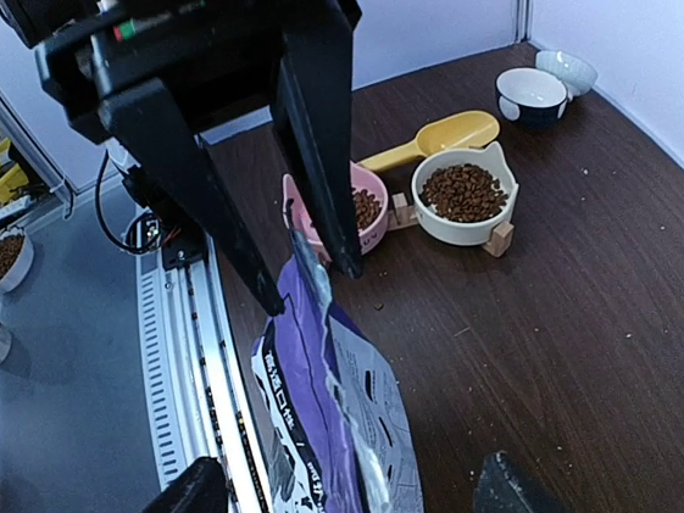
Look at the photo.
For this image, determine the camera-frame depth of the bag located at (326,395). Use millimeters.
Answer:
It's 149 mm away.
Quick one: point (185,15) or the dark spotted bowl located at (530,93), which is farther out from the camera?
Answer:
I think the dark spotted bowl located at (530,93).
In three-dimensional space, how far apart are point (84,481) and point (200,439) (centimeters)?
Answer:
Just about 18 cm.
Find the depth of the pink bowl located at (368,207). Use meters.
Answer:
Close to 0.50 m.
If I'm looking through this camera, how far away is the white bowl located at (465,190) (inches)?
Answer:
The camera is 19 in from the white bowl located at (465,190).
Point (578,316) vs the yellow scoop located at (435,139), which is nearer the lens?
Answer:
Point (578,316).
